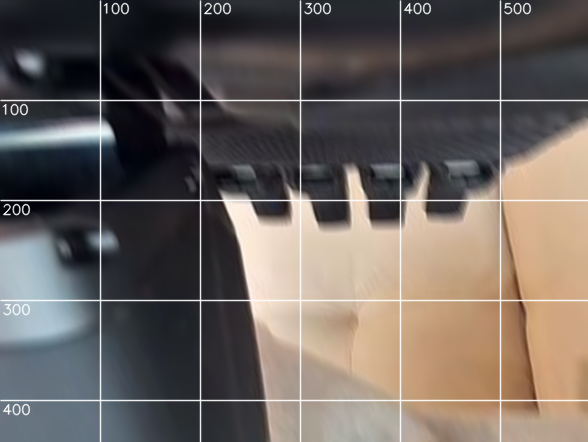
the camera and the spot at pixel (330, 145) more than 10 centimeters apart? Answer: no
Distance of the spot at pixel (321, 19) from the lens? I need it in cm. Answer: 5 centimeters
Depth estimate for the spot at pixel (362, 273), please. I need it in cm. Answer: 53 centimeters
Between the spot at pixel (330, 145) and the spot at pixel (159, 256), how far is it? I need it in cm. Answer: 4 centimeters
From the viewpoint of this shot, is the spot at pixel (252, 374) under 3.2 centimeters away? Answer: no
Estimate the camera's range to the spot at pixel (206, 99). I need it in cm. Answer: 7 centimeters
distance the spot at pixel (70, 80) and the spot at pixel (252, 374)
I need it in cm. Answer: 4 centimeters
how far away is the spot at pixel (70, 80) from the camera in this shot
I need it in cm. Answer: 5 centimeters
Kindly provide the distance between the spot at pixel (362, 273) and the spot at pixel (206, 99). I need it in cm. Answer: 47 centimeters
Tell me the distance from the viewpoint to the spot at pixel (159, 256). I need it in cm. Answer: 5 centimeters
